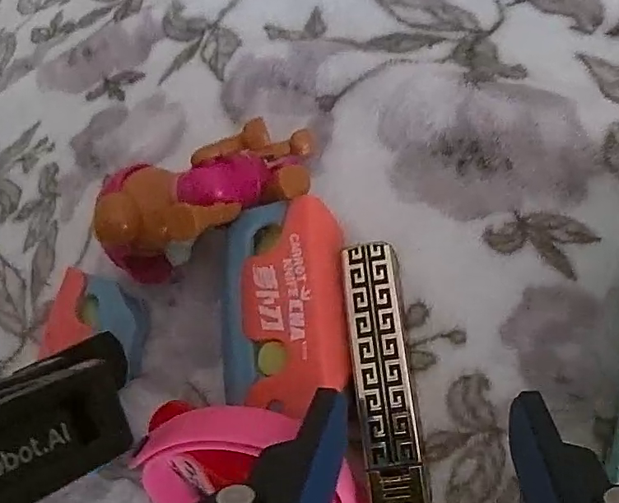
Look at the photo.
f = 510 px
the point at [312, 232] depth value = 16cm.
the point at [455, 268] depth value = 16cm.
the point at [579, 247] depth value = 15cm.
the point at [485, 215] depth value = 16cm.
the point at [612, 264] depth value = 15cm.
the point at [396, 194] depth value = 18cm.
